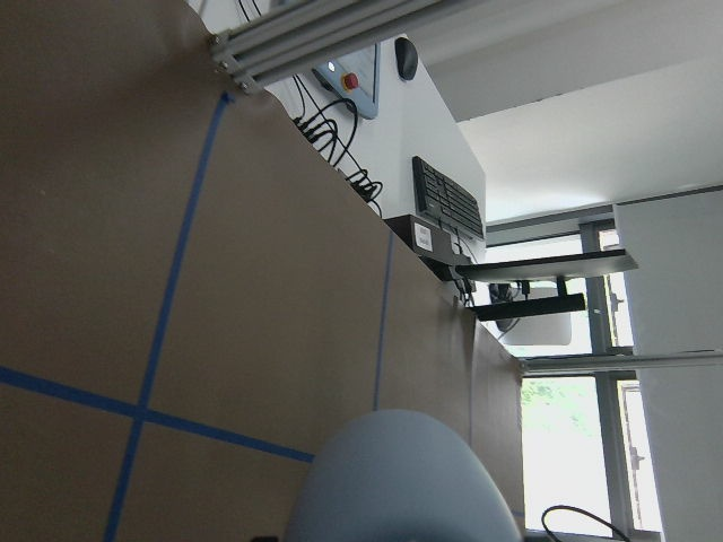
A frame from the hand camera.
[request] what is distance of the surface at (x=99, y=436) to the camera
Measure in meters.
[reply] Around 0.413 m.
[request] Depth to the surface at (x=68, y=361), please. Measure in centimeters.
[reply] Roughly 40.0 cm from the viewpoint.
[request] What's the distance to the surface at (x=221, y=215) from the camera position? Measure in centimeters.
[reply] I'd estimate 55.8 cm.
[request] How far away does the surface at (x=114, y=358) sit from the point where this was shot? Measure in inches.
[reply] The camera is 17.0 in from the surface at (x=114, y=358).
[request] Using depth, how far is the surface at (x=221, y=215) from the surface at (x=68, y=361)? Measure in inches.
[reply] Best guess: 8.6 in.
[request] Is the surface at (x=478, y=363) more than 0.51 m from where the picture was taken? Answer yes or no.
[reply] Yes.
